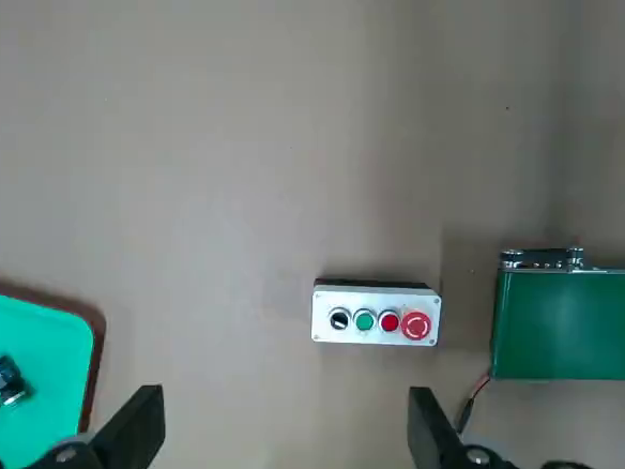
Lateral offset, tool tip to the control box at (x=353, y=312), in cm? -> Something like 5.8cm to the right.
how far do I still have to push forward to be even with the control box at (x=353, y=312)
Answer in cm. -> 39.1cm forward.
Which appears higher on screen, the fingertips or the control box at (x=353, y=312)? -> The control box at (x=353, y=312) is higher in the photo.
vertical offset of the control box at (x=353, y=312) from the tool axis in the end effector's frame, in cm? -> Move the gripper 7.0cm down.
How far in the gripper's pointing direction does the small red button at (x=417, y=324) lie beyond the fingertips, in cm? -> Still 37.8cm.
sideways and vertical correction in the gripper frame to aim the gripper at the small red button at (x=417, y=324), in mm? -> Go 140mm to the right and 83mm down.
